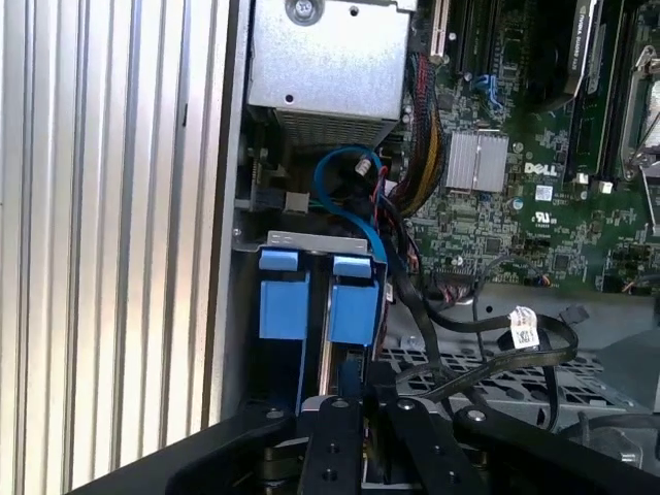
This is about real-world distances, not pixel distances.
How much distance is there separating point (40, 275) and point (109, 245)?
0.062m

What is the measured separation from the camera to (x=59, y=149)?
32.1 centimetres

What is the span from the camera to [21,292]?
0.331 m

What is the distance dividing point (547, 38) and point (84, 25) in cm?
34.0

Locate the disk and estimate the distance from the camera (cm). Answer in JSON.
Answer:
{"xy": [354, 306], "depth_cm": 18.3}

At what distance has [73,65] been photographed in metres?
0.315

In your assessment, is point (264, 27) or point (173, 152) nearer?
point (264, 27)

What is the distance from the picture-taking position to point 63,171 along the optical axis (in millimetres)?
322

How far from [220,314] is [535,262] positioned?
0.849ft

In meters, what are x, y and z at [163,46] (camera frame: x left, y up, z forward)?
(0.132, 0.162, 0.318)

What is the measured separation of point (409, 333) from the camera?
1.099 feet

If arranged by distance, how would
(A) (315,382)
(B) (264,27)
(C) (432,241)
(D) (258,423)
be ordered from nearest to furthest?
(D) (258,423) < (B) (264,27) < (A) (315,382) < (C) (432,241)

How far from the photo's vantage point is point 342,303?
182mm

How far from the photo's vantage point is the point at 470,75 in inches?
11.98

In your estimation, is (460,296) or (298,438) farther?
(460,296)

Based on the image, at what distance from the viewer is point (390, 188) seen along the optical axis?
0.265 m

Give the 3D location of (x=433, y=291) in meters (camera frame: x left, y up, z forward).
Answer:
(-0.080, -0.030, 0.318)

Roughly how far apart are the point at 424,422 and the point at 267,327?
9.6 centimetres
